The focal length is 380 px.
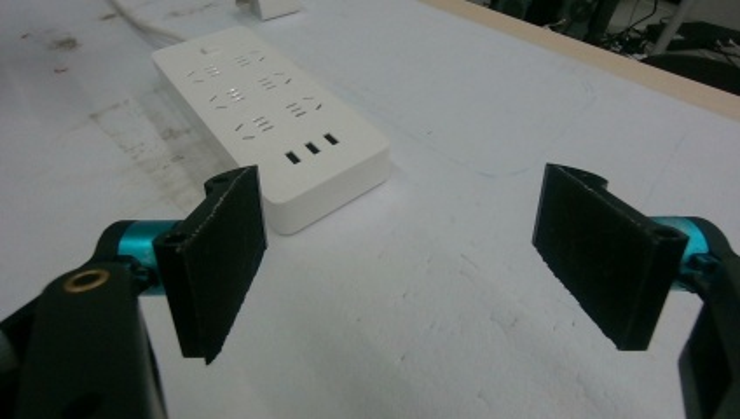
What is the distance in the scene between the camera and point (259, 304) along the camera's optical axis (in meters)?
0.195

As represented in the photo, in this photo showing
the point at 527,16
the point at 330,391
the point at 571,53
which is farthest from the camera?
the point at 527,16

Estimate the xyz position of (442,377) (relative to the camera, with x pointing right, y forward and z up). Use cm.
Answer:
(3.3, 17.1, -7.6)

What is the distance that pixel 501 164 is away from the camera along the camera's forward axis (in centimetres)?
26.2

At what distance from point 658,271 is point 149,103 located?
0.353m

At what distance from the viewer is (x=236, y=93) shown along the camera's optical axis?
0.270 metres

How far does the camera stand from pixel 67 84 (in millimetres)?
333

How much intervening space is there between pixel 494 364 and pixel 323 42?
1.095 ft

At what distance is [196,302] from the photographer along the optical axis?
76mm

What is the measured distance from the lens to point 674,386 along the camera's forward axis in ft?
0.549

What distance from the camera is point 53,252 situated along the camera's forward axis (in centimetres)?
21.7

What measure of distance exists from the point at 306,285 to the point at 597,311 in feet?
0.474

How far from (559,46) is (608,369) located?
1.032 ft

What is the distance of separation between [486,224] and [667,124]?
7.11 inches

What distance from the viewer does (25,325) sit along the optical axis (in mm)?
65

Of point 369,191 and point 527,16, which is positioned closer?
point 369,191

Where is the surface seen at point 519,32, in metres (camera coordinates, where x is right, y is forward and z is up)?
(0.155, 0.388, 0.183)

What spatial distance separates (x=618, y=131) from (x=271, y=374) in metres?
0.289

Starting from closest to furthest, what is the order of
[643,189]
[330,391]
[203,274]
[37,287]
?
[203,274] < [330,391] < [37,287] < [643,189]

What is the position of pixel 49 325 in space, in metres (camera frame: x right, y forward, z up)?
(-0.050, 0.059, -0.018)

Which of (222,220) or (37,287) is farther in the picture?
(37,287)

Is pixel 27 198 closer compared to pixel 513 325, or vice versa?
pixel 513 325

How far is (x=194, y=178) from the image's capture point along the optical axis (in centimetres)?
25.4
